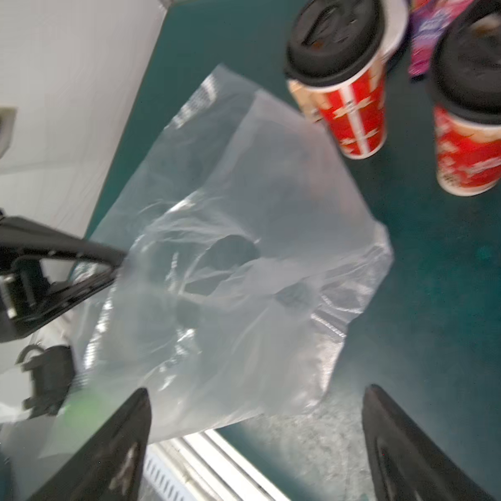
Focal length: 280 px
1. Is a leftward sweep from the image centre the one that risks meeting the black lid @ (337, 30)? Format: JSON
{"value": "no"}
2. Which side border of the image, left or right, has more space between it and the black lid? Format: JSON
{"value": "left"}
